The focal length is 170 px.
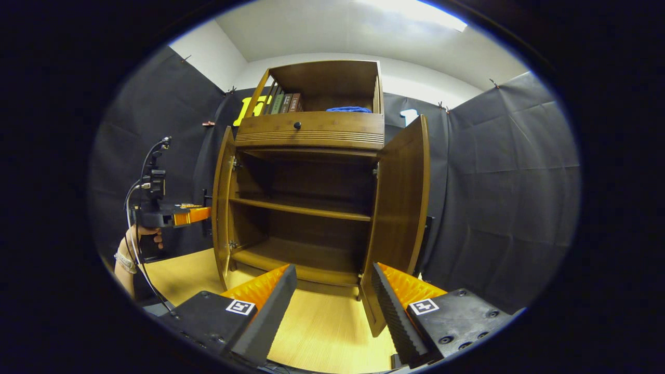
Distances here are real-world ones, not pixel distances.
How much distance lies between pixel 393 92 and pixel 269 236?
1507 mm

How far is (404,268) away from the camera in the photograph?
0.217m

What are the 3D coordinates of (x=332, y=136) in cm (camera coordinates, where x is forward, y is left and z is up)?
(50.2, 0.2, 19.5)

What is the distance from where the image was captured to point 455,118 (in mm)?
927

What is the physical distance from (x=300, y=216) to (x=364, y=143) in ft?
1.976

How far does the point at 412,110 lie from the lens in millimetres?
1025

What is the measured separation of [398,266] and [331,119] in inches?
19.98

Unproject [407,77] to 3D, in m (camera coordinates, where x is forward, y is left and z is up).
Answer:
(1.104, -0.694, 1.213)

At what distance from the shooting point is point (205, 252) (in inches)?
26.27

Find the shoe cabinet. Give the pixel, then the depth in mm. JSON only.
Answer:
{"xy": [311, 172], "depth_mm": 881}

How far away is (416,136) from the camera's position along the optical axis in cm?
23.1

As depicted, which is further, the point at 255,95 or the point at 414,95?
the point at 414,95

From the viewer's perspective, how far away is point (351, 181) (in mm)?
869

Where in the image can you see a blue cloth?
(348,109)

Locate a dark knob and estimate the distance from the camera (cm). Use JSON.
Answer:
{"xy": [297, 125], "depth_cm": 50.2}

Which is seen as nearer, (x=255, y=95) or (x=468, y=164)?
(x=255, y=95)

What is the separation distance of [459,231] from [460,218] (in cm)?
9.6

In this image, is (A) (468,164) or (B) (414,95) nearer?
(A) (468,164)

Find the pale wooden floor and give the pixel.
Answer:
(322, 327)

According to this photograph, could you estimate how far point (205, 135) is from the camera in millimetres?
921

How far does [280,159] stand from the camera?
2.437ft
